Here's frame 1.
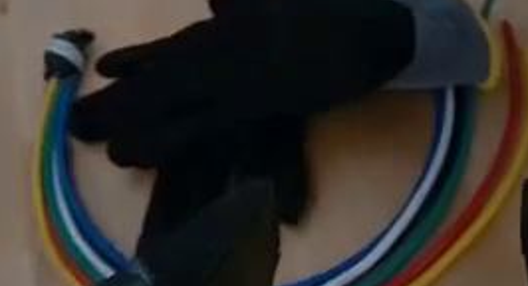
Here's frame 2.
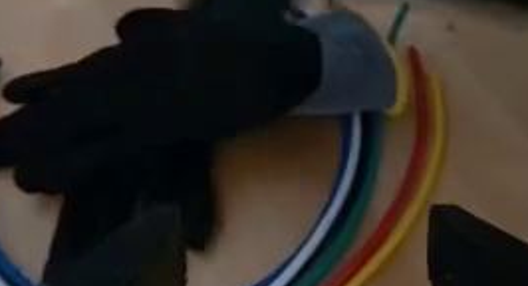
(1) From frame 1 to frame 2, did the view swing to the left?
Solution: no
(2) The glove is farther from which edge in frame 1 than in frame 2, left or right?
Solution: left
